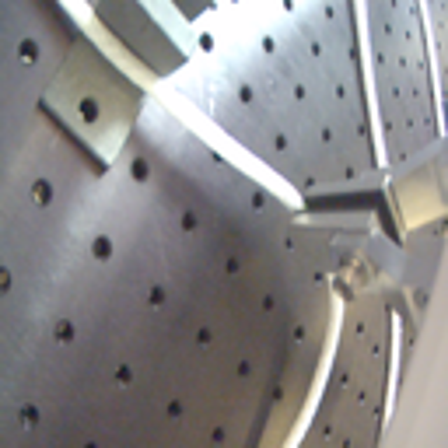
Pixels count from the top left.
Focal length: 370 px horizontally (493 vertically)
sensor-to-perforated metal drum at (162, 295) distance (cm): 13.4
